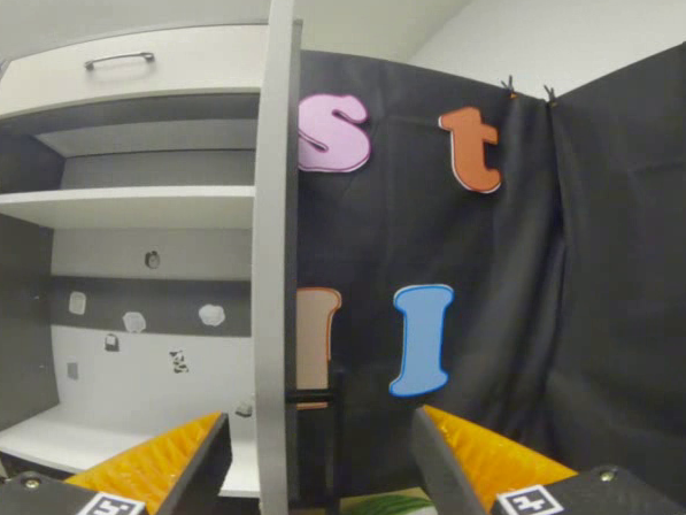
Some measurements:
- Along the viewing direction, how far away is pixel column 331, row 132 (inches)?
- Approximately 31.4 inches
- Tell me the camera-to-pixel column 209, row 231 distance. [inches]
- Approximately 27.4 inches
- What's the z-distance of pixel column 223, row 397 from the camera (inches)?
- Approximately 26.4 inches
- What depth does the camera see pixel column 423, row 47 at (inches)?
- Approximately 70.6 inches
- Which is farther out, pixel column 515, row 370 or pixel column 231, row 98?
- Pixel column 515, row 370
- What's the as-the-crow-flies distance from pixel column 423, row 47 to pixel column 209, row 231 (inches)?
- Approximately 74.1 inches
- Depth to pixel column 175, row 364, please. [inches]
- Approximately 25.8 inches
